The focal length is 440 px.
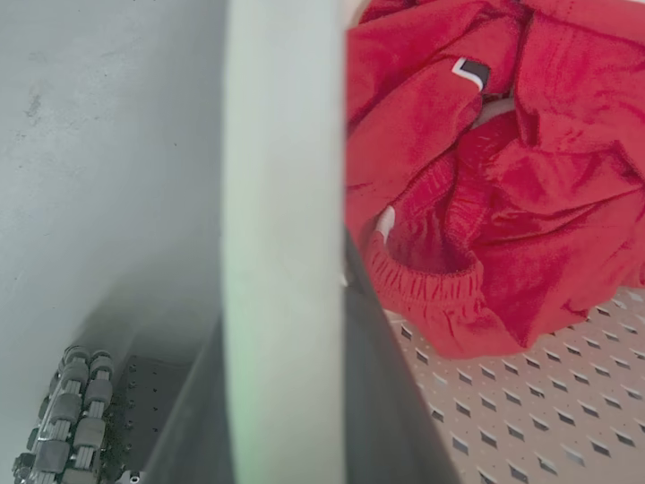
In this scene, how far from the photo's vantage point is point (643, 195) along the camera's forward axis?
225 mm

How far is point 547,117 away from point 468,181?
0.05 m

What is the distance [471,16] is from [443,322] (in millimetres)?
151

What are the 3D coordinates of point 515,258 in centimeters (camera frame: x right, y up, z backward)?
(9.8, -0.8, -22.7)

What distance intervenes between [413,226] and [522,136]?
0.07 metres

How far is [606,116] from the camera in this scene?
0.673 feet

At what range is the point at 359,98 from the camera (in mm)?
216

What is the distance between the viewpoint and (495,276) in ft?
0.76

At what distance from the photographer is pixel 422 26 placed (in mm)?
206

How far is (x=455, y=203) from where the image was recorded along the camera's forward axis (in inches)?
8.96

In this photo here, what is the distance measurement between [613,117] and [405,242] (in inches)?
4.56

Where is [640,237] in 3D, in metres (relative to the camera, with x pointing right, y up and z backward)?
(0.167, 0.003, -0.232)

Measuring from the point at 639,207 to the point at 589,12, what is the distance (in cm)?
10.2

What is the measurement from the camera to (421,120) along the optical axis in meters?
0.21

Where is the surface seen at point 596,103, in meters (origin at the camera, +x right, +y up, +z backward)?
(0.130, 0.066, -0.204)

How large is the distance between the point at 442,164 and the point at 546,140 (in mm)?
48

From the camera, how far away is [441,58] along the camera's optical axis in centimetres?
20.5

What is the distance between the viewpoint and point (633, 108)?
0.21 meters
